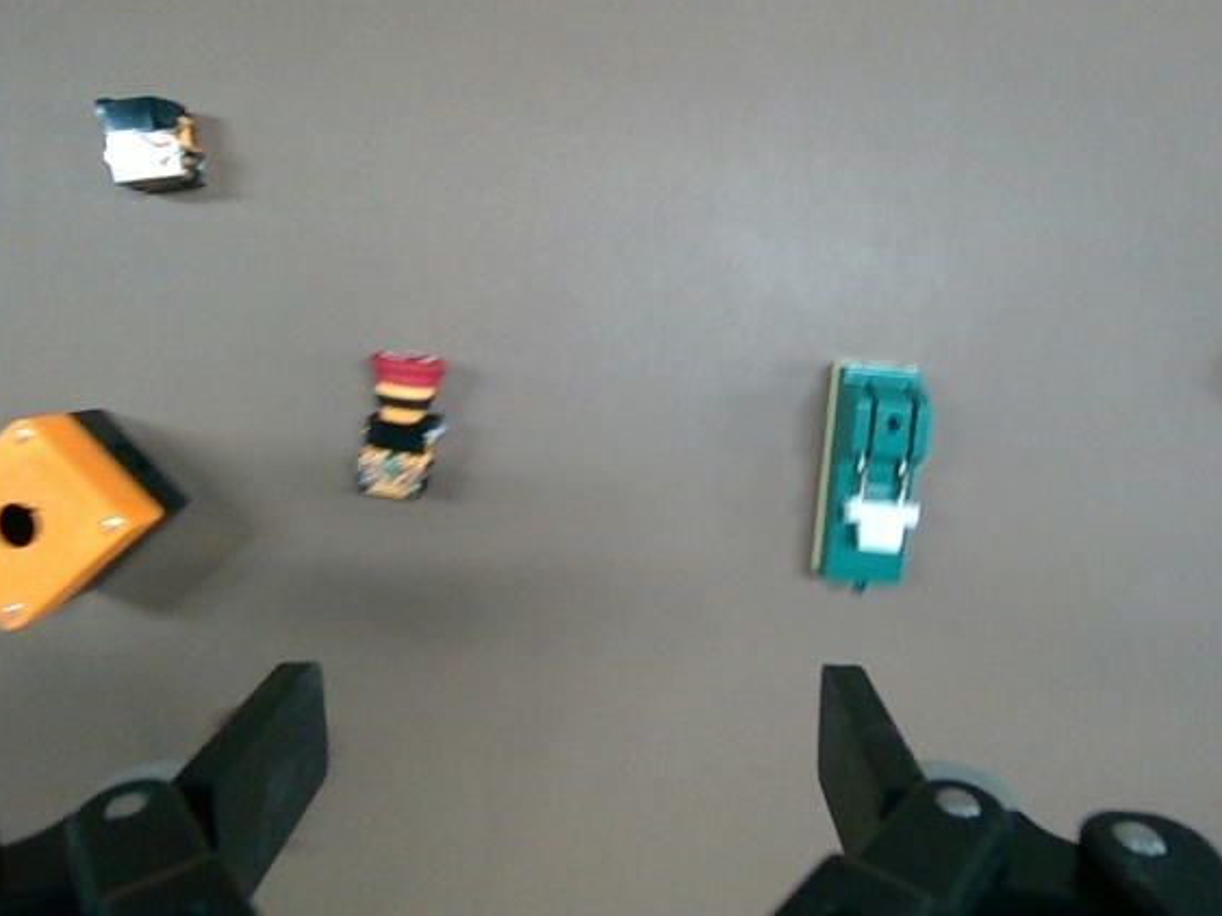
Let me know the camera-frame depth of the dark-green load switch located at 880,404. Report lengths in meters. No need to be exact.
~0.43 meters

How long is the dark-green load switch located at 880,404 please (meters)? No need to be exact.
~0.13 meters

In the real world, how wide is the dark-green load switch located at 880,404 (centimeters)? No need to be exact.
~5 centimeters

